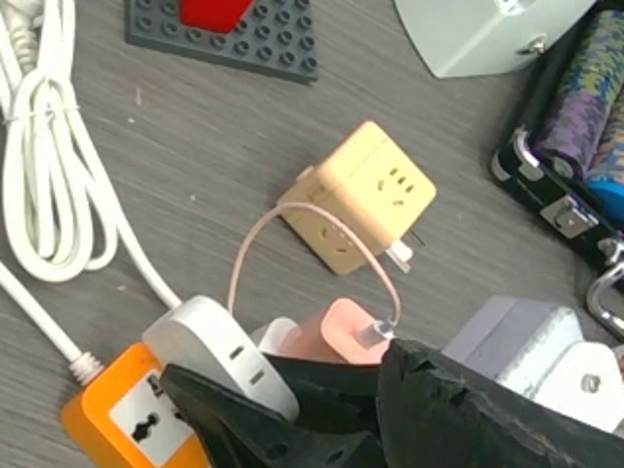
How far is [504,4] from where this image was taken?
23.04 inches

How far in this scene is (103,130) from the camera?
1.507 feet

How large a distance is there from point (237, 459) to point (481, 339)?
0.128m

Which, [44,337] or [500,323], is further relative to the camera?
[44,337]

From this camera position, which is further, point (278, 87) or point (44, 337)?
point (278, 87)

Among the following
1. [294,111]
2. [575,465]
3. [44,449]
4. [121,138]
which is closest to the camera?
[575,465]

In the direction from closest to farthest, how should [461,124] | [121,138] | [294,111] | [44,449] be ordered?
[44,449] < [121,138] < [294,111] < [461,124]

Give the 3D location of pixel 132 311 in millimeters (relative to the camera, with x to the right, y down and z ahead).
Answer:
(-91, 40, 426)

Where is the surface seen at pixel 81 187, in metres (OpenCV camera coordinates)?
(-0.109, -0.022, 0.392)

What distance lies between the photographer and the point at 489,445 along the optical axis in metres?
0.108

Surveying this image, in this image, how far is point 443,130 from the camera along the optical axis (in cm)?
60.7

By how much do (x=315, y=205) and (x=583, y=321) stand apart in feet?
0.750

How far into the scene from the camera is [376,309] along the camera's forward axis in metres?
0.513

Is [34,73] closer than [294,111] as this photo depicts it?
Yes

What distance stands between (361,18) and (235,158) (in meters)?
0.171

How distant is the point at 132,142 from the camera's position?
0.467m

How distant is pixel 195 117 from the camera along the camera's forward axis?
498 mm

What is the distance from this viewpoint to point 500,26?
595mm

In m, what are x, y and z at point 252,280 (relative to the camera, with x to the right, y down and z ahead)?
(-0.034, 0.026, 0.473)

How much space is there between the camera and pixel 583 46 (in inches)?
26.44

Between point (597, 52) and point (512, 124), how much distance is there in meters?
0.101

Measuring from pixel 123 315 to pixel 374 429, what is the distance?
162 mm

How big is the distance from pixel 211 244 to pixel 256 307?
42 millimetres
